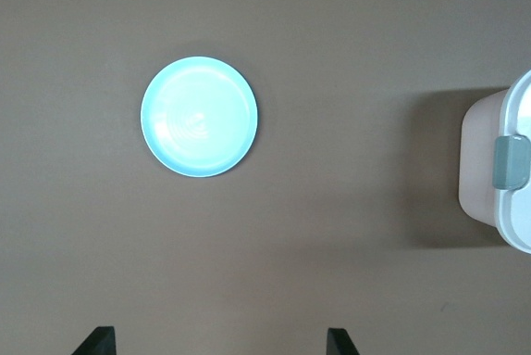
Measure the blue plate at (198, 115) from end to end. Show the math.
Actual span ≈ 18.5 cm
Edges: (157, 74), (241, 158)
Span in pixels = √((241 - 157)² + (158 - 74)²) = 119 px
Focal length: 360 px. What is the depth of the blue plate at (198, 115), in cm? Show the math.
Depth = focal length × actual span / span in pixels = 360 × 18.5 / 119 = 56.0 cm
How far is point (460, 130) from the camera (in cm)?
57.6
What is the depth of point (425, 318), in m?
0.626
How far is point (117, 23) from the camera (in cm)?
56.1
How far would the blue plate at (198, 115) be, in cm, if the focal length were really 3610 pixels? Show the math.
Depth = focal length × actual span / span in pixels = 3610 × 18.5 / 119 = 561.2 cm
